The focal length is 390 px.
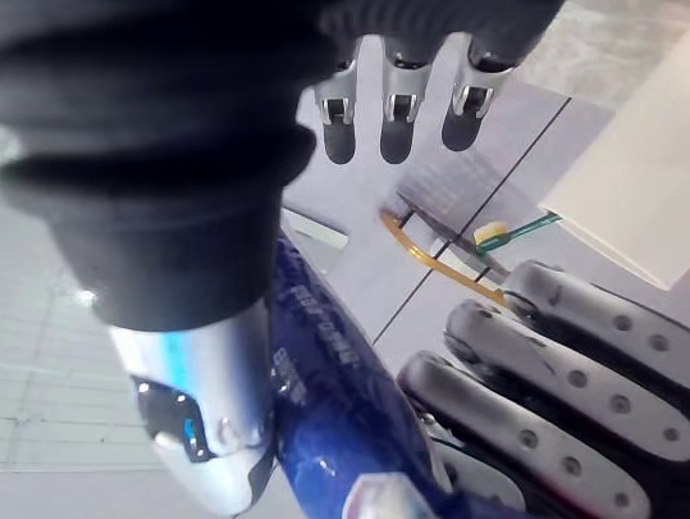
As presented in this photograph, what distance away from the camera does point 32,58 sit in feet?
0.14

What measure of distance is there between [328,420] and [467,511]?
1.43 inches

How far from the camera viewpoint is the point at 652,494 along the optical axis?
0.297 feet

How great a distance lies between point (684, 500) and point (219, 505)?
0.373 ft

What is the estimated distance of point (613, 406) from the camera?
0.329ft

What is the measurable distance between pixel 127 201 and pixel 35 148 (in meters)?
0.01

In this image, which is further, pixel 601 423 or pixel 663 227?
pixel 663 227

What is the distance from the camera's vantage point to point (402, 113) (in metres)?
0.15

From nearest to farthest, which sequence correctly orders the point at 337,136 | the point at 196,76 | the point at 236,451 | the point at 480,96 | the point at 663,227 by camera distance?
1. the point at 196,76
2. the point at 236,451
3. the point at 480,96
4. the point at 337,136
5. the point at 663,227

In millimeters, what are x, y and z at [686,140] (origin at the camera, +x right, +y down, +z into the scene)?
(161, -56, 183)

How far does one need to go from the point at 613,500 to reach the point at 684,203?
16.7cm

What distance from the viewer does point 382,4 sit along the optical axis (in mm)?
59

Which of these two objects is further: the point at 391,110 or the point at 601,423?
the point at 391,110

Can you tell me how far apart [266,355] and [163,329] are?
0.082ft

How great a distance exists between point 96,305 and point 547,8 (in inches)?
3.59

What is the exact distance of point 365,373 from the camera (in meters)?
0.10

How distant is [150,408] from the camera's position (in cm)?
7.7

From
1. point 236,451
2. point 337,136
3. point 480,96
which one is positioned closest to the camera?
point 236,451

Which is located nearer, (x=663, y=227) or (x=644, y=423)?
(x=644, y=423)

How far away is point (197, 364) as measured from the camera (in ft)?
0.23

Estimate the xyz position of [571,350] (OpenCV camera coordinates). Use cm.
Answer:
(6.7, 2.7, 11.5)

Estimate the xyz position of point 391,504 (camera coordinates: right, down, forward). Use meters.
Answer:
(0.010, 0.053, 0.085)

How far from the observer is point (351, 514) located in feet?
0.29
